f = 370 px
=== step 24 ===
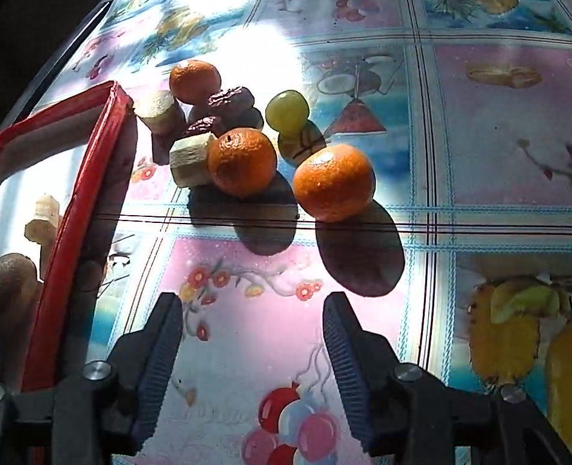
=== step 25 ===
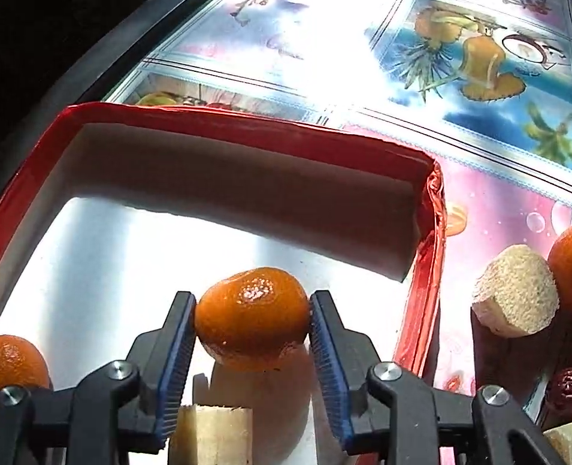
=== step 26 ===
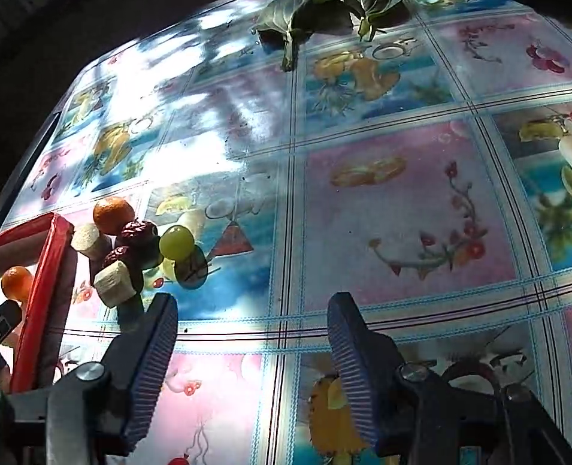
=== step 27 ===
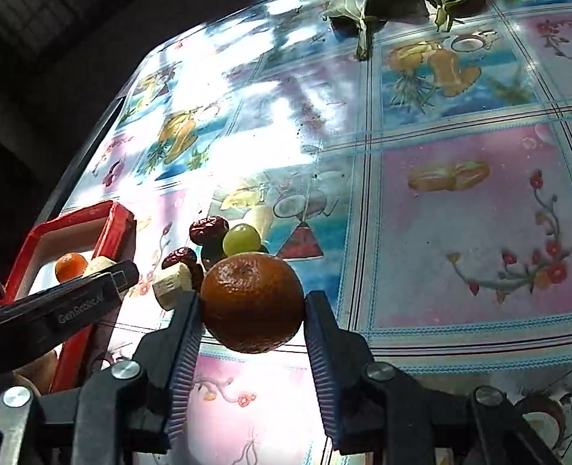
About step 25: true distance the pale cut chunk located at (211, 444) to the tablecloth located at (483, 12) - 29.6 centimeters
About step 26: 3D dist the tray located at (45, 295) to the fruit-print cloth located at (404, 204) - 29.7 centimeters
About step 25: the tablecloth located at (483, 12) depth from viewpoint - 20.4 centimeters
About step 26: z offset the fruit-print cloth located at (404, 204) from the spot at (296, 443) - 5.5 centimeters
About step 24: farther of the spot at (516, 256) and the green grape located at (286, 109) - The green grape located at (286, 109)
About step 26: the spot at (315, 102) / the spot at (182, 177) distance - 13.3 centimeters
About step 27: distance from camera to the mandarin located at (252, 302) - 10.9 centimeters
